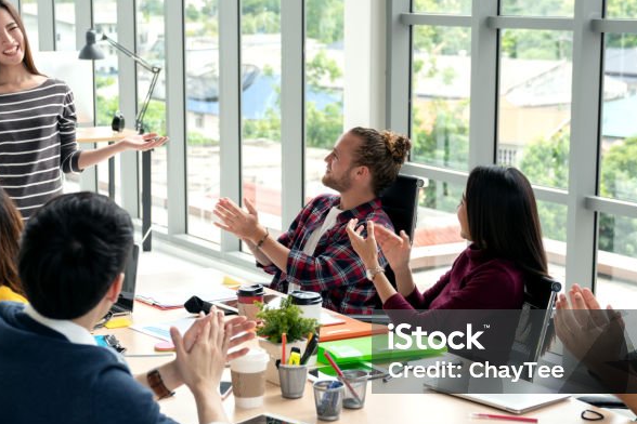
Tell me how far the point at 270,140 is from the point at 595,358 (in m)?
4.28

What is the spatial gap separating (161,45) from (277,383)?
16.8 ft

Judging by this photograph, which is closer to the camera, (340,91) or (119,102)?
(340,91)

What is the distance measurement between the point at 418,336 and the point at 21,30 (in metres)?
2.26

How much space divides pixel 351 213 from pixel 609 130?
1.46 m

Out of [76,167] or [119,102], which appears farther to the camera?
[119,102]

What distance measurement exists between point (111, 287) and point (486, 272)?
1393 mm

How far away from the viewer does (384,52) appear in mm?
5636

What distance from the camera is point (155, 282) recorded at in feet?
21.6

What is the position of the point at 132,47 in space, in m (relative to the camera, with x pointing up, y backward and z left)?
(1.13, -7.79, 1.27)

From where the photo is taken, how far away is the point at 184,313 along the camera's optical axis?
3313mm

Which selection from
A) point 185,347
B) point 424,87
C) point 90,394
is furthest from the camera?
point 424,87

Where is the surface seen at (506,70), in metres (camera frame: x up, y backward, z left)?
(0.63, -5.16, -0.83)

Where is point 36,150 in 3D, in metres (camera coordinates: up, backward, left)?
(0.24, -4.41, 1.10)

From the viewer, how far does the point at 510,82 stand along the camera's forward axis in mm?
5138

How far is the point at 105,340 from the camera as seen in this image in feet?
9.83

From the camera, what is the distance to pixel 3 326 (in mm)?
1947

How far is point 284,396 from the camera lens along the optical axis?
259cm

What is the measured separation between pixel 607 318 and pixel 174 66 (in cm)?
516

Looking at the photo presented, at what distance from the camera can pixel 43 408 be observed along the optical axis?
1.87 metres

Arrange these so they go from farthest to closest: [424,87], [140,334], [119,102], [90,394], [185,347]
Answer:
1. [119,102]
2. [424,87]
3. [140,334]
4. [185,347]
5. [90,394]

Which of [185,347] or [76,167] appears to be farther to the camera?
[76,167]

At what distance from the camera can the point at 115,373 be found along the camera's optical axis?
1.91 metres
